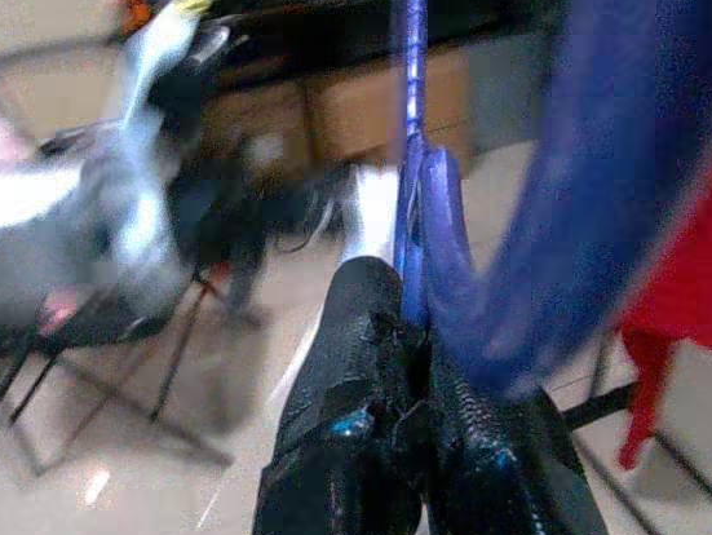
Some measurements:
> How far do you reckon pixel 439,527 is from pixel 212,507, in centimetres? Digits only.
102.9
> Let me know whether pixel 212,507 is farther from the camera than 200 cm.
no
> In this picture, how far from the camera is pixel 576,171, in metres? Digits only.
0.060
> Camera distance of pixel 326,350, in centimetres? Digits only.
7.1
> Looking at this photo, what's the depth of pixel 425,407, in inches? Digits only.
2.6
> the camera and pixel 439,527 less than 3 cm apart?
no
